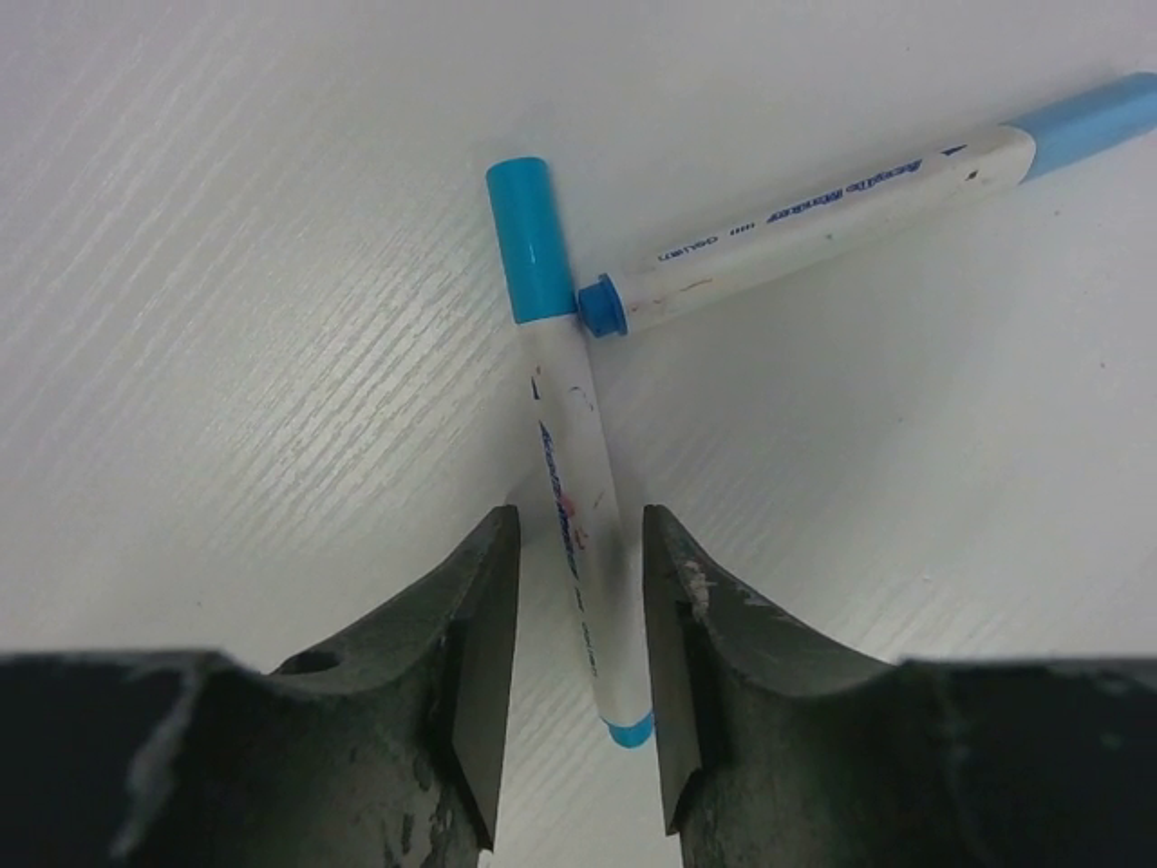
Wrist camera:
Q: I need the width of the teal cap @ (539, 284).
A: 1.2 cm.
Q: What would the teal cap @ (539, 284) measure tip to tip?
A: 2.9 cm.
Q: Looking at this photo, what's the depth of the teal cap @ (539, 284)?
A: 13.4 cm.
